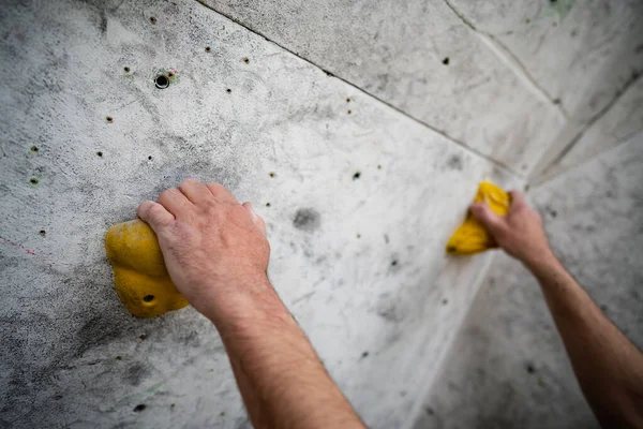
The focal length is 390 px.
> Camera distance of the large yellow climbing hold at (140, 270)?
40.2 centimeters.
